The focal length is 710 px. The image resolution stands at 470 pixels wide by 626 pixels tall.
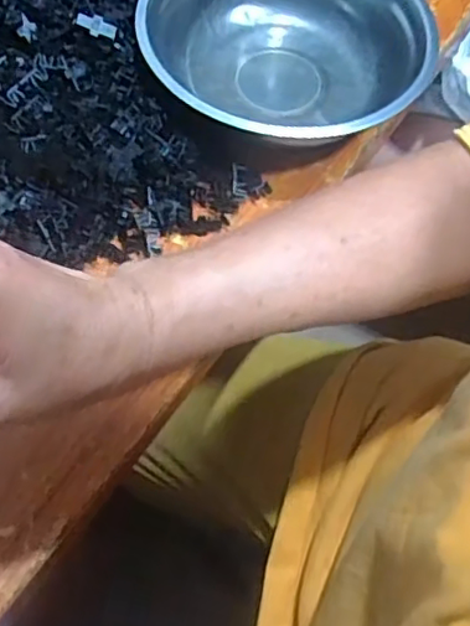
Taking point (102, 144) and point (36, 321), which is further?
point (102, 144)

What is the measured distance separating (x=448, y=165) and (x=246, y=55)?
261mm

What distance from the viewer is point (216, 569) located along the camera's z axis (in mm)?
949

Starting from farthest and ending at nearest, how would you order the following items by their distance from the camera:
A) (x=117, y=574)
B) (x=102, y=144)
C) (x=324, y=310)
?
(x=117, y=574) → (x=102, y=144) → (x=324, y=310)

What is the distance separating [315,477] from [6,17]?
1.243 ft

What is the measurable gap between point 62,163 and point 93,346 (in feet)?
0.671

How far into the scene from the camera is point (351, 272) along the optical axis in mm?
326

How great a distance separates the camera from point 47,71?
45.1 centimetres

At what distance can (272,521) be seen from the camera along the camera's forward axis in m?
0.533

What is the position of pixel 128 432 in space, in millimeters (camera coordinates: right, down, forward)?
(-59, 65, 396)

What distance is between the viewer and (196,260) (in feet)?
1.017

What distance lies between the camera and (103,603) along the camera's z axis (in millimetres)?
902

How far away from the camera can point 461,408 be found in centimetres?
32.0

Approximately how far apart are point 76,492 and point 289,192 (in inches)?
9.37

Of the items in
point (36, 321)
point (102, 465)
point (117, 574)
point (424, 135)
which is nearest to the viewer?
point (36, 321)

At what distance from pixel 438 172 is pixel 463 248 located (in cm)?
3.8

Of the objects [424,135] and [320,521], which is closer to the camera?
[320,521]

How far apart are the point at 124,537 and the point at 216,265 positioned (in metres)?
0.710

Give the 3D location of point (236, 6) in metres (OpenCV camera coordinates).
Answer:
(0.001, -0.239, 0.538)

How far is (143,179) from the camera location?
0.453 metres

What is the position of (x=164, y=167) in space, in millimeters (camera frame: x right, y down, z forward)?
(-46, -95, 457)

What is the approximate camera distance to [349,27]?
535mm

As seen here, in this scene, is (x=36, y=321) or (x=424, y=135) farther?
(x=424, y=135)
